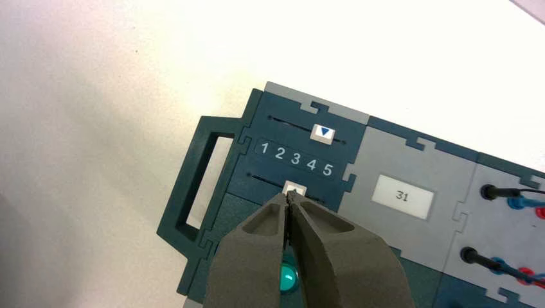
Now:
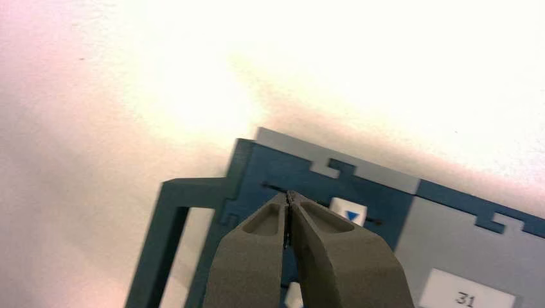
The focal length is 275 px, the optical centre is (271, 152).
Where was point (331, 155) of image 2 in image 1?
[314, 99]
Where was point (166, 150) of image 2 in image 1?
[194, 117]
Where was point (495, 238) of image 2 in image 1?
[418, 153]
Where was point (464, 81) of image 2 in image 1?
[411, 71]
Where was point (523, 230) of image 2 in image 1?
[435, 148]
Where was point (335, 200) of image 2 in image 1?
[314, 125]
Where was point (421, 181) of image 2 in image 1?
[370, 116]
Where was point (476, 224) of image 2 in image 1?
[406, 144]
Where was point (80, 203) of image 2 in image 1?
[124, 156]
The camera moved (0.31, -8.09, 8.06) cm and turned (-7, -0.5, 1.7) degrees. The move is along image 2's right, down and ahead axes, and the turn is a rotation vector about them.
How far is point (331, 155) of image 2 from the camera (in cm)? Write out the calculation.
Match in image 1: (314, 99)
Lens distortion: small
Corrected for the turn = (314, 99) rotated by (7, 0.5, -1.7) degrees = (316, 62)
Shift in y = 62 - 155 = -93 px
Pixels from centre = 62 - 152 = -90 px
Depth = (focal length · move down - pixels from centre · move ahead) / shift = (275 · (-8.09) - (-90) · 8.06) / (-93) = (-2224.75 - (-725.4)) / (-93) = -1499.35 / (-93) = 16.1 cm
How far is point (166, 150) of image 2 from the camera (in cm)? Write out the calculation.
Match in image 1: (194, 117)
Lens distortion: small
Corrected for the turn = (194, 117) rotated by (7, 0.5, -1.7) degrees = (193, 85)
Shift in y = 85 - 150 = -65 px
Pixels from centre = 85 - 152 = -67 px
Depth = (focal length · move down - pixels from centre · move ahead) / shift = (275 · (-8.09) - (-67) · 8.06) / (-65) = (-2224.75 - (-540.02)) / (-65) = -1684.73 / (-65) = 25.9 cm
